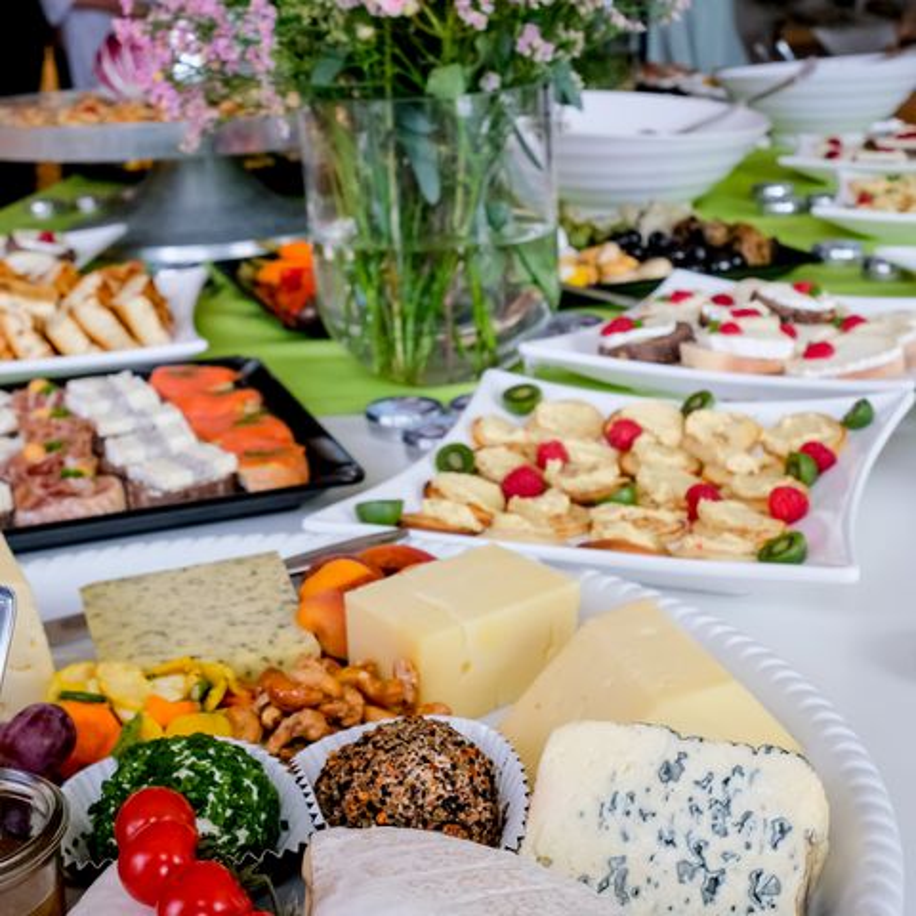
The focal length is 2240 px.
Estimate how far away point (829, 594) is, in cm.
143.6
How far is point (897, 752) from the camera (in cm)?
127.0
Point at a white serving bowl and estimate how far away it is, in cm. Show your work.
Position in the image: (647, 147)
Opposite edges: (558, 159), (766, 132)
Size in pixels = sqrt((766 - 558)**2 + (159 - 132)**2) = 210 px
True size ~ 21.8 cm
Distance = focal length * true size / size in pixels = 2240 * 21.8 / 210 = 232.5 cm
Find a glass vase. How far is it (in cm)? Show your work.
Position in the image: (432, 228)
Opposite edges: (428, 98), (439, 380)
Size in pixels = sqrt((439 - 428)**2 + (380 - 98)**2) = 282 px
True size ~ 21.9 cm
Distance = focal length * true size / size in pixels = 2240 * 21.9 / 282 = 174.0 cm
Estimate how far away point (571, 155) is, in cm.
229.3
